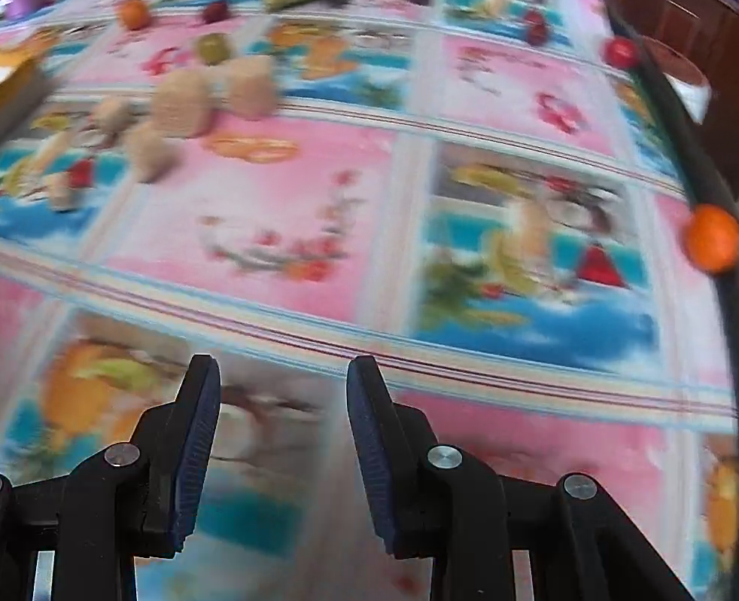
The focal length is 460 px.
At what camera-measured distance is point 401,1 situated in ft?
1.196

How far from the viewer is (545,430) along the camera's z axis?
0.167 m

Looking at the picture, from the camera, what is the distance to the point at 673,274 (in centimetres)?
21.2

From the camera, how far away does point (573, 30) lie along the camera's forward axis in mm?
358

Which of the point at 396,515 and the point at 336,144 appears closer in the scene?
the point at 396,515

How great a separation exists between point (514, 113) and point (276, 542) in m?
0.271

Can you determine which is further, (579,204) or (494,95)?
(494,95)

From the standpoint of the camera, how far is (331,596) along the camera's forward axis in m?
0.129

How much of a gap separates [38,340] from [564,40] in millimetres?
454

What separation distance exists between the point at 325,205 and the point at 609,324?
0.483 ft

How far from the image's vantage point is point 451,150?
247 millimetres

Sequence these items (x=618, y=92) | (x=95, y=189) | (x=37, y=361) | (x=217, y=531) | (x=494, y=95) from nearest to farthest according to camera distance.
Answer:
(x=217, y=531) < (x=37, y=361) < (x=95, y=189) < (x=494, y=95) < (x=618, y=92)

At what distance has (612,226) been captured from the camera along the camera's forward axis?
0.741 feet

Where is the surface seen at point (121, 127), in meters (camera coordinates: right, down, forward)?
(-0.147, -0.103, 0.235)

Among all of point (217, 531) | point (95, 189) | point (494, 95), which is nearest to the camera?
point (217, 531)

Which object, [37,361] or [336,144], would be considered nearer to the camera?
[37,361]

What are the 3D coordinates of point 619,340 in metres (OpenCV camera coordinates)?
(0.115, 0.021, 0.189)

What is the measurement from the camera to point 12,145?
9.20 inches

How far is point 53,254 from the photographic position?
0.624 ft

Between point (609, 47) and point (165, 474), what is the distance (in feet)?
1.416

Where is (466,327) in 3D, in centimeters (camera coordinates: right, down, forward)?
(4.0, 1.2, 18.8)

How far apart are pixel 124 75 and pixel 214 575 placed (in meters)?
0.327

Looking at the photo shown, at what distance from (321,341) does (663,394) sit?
156 mm
